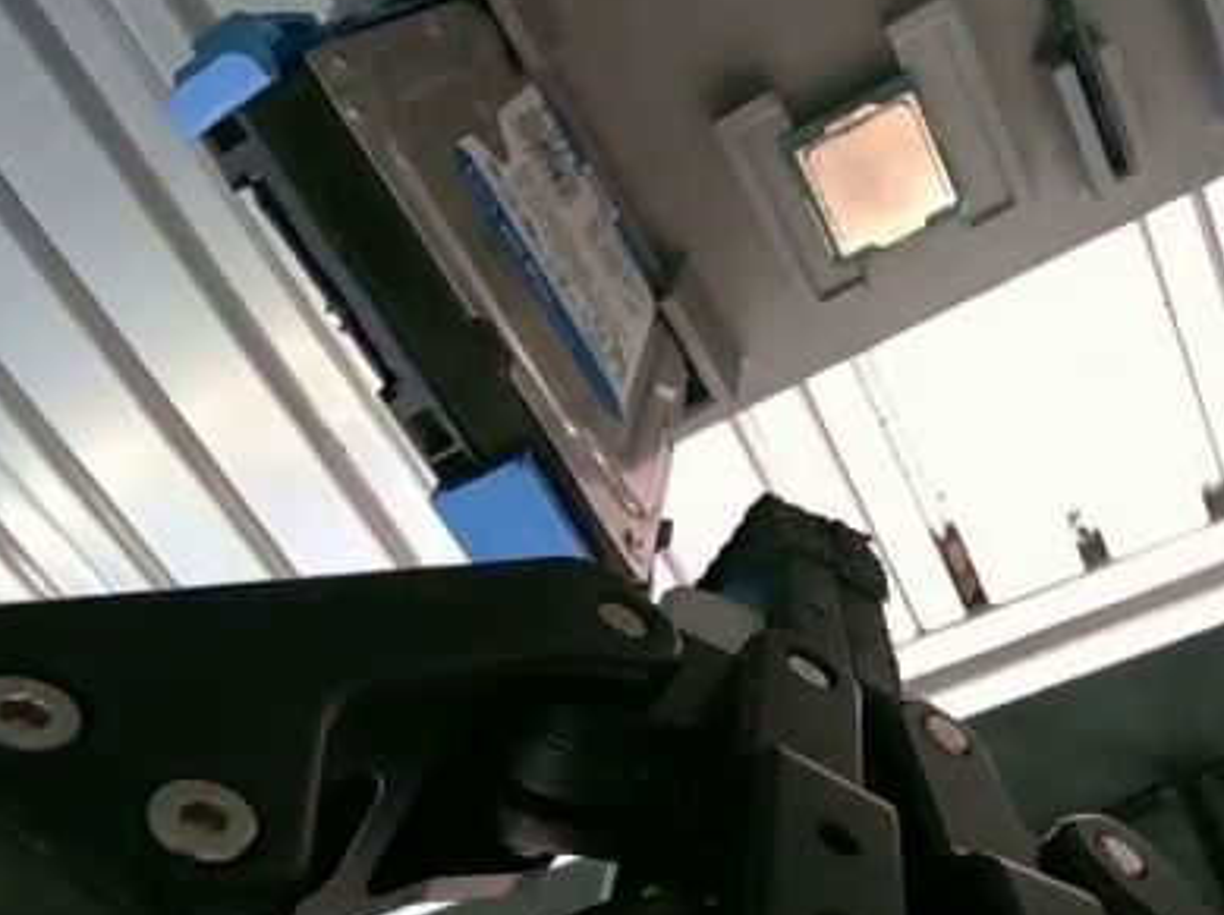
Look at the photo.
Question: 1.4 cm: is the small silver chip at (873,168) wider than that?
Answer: yes

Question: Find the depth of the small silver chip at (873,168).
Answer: I'd estimate 12.4 in.

